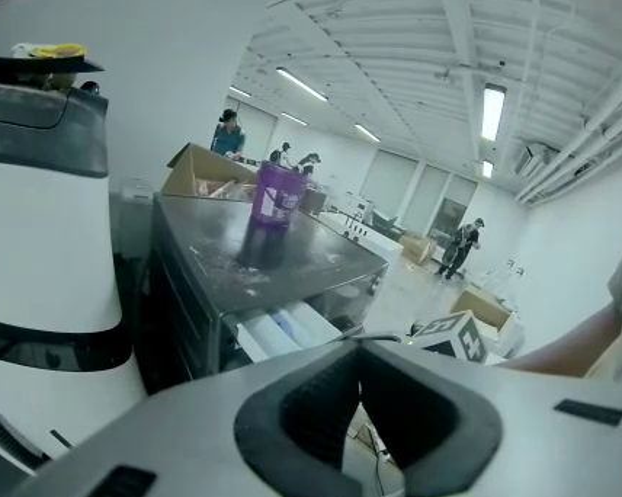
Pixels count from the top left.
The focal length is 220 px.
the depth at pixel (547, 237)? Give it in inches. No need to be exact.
86in.

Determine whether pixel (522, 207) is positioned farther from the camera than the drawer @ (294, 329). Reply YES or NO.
YES.

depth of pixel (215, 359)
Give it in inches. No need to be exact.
13in.

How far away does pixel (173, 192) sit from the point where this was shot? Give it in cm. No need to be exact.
102cm.

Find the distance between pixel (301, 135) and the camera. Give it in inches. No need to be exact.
193in.

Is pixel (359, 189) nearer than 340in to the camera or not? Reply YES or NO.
YES.

